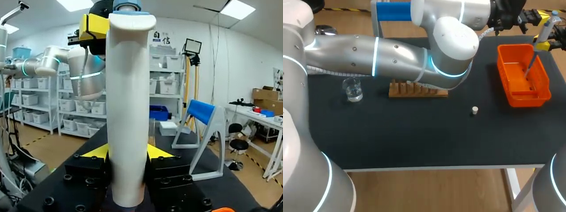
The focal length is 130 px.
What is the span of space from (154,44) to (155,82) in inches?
40.36

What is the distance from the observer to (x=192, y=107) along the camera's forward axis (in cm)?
60.3

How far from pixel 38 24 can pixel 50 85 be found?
1822 mm

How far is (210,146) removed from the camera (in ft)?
7.685

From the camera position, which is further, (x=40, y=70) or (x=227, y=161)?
(x=227, y=161)

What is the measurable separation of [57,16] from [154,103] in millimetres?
2958

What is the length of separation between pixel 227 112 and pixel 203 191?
2.674 m

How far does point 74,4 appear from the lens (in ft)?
5.671

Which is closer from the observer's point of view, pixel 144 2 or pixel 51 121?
pixel 144 2

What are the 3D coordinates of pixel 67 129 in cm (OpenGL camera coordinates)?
(-151.8, -50.6, -244.0)

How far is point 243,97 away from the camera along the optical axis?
2613 millimetres

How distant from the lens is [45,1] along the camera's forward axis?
4.618 ft

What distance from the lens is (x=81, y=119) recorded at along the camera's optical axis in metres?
2.589

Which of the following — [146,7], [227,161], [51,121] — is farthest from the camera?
[51,121]

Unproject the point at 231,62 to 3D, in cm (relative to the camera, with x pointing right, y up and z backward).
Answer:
(216.0, 96.1, -252.0)

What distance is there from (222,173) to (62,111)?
8.709 ft

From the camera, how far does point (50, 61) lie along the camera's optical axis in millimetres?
606

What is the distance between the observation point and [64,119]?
2.394 m

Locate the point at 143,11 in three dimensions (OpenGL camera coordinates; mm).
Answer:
(84, 1916, -2233)

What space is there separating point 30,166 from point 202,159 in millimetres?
1317

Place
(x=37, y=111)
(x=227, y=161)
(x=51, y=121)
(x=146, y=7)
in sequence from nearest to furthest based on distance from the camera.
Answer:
(x=227, y=161), (x=146, y=7), (x=51, y=121), (x=37, y=111)

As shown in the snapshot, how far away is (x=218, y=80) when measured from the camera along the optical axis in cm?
259.3
